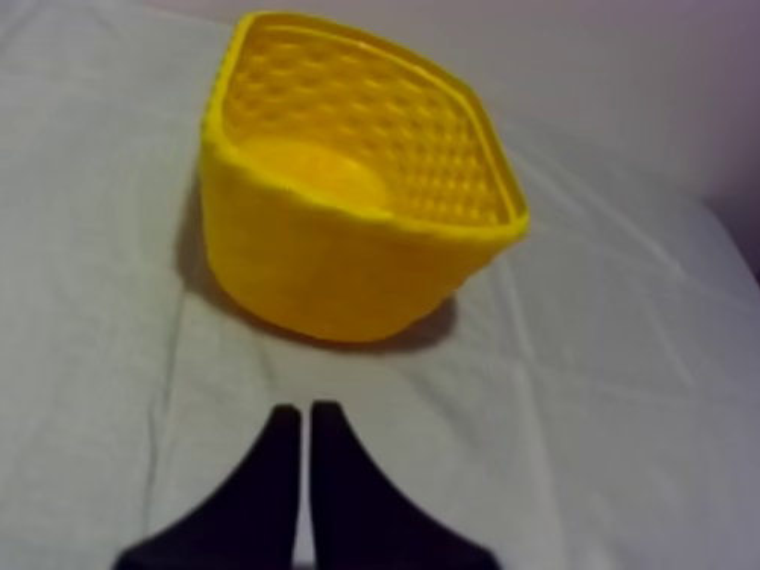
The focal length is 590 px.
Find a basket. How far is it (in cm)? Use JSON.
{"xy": [342, 205], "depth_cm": 23.9}
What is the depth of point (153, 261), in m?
0.33
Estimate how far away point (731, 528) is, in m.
0.33
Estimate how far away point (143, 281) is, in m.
0.31
